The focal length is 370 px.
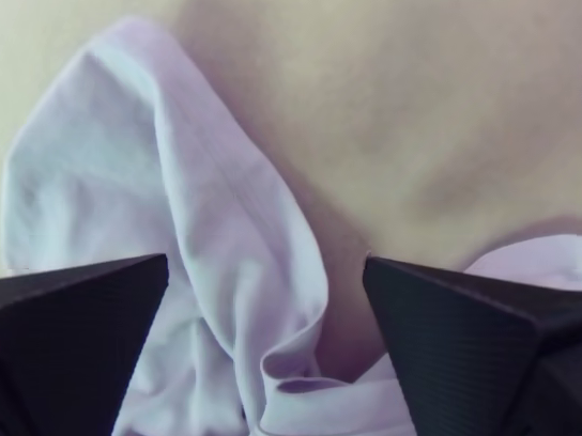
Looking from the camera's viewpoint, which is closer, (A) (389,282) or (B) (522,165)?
(A) (389,282)

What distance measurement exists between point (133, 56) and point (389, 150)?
0.321ft

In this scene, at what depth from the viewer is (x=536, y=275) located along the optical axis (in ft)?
0.417

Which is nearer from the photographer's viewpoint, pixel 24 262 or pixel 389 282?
pixel 389 282

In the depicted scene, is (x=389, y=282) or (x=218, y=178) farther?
(x=218, y=178)

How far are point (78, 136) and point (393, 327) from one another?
12.8 centimetres

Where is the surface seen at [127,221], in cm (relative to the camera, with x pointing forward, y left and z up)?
(13.2, 6.2, -0.3)

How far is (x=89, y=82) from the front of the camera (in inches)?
4.51

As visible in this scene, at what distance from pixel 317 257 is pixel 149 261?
0.182 feet

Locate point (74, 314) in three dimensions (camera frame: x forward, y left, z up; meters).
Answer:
(0.062, 0.042, -0.020)

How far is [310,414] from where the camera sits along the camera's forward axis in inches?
4.61

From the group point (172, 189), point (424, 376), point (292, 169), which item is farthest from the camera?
point (292, 169)

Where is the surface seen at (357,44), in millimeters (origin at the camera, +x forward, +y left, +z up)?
(125, -26, 64)

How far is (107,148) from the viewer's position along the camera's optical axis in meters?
0.123

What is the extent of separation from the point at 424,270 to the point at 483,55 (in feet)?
0.304

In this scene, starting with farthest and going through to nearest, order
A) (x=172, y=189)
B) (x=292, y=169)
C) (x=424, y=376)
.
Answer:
(x=292, y=169), (x=172, y=189), (x=424, y=376)

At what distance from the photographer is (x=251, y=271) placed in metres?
0.122

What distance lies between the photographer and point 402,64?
12.4 centimetres

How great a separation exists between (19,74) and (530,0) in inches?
9.97

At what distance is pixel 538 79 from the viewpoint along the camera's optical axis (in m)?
0.116

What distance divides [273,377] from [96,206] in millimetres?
93

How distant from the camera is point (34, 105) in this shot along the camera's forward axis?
14.9cm

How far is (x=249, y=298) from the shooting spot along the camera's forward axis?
0.398 ft
